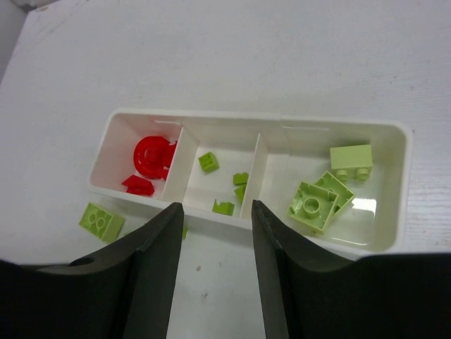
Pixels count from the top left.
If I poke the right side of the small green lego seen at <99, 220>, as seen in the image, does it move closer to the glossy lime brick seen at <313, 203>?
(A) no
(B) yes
(A)
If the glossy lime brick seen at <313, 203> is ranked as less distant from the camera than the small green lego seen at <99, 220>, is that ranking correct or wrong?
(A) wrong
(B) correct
(B)
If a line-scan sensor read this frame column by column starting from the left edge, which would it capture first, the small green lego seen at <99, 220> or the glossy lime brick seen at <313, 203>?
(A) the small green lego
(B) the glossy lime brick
(A)
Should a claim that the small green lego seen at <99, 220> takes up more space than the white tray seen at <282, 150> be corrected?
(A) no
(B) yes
(B)
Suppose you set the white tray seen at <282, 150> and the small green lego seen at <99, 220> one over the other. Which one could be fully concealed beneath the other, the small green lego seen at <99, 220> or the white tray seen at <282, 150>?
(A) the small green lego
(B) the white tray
(A)
